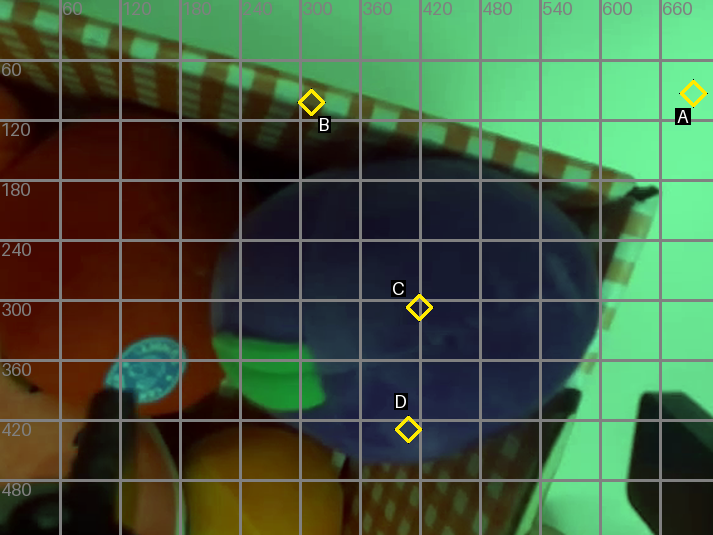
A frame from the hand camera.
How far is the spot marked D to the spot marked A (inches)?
6.7
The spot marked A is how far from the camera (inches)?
12.1
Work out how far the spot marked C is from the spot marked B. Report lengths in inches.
2.0
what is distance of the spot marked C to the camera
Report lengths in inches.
7.2
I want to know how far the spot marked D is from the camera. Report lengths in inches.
7.6
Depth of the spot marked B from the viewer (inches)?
7.8
